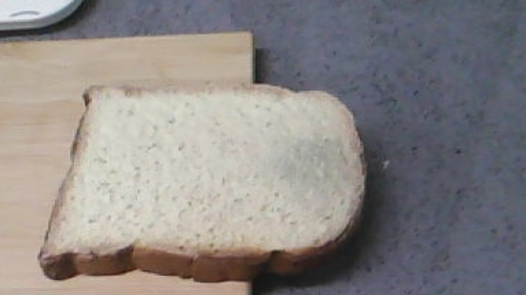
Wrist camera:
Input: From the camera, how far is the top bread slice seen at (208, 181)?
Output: about 0.303 m
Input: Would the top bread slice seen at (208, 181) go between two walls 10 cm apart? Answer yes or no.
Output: no
